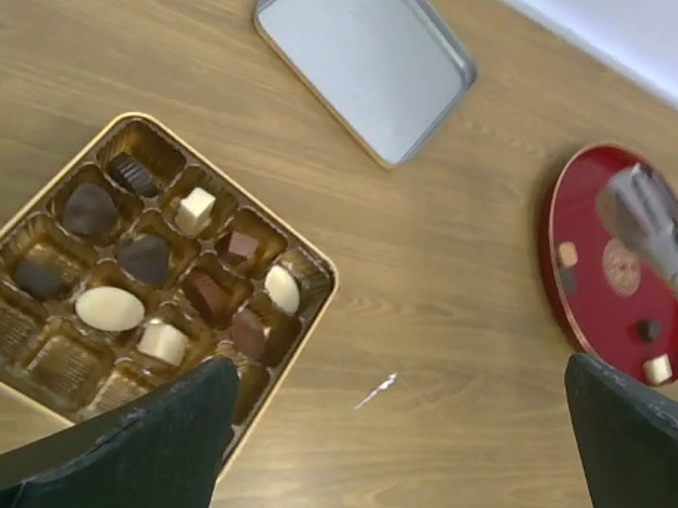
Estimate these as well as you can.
<question>Suppose you trimmed away the left half of the picture. Would most of the white sweet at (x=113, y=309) remain? Format: JSON</question>
<answer>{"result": "no"}</answer>
<question>Would the horizontal pixel coordinate of the centre be larger than that of the white sweet? Format: JSON</question>
<answer>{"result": "yes"}</answer>
